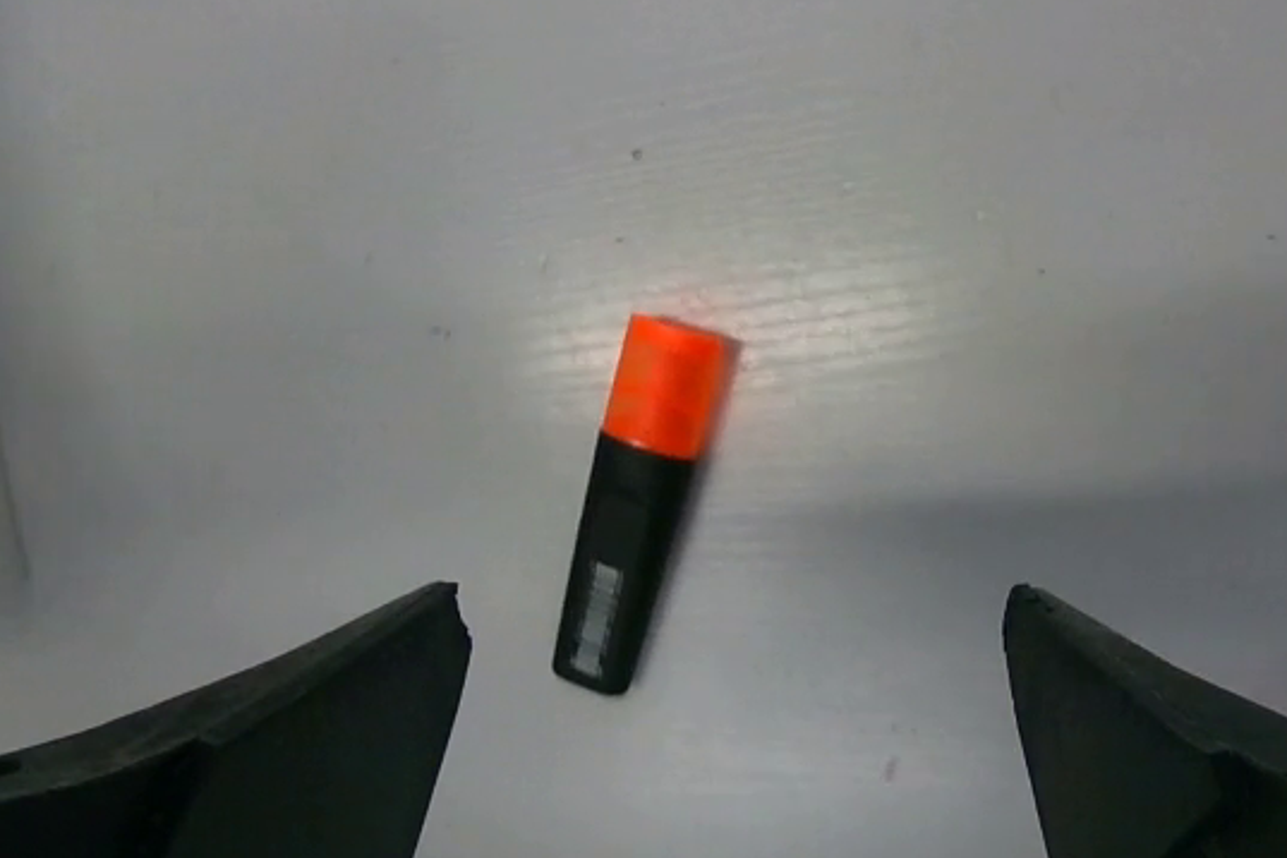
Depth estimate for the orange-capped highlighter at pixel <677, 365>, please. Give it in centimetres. 24.2 centimetres.
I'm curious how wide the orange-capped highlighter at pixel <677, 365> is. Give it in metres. 0.026 metres.
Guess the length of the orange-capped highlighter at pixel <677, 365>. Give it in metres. 0.104 metres.
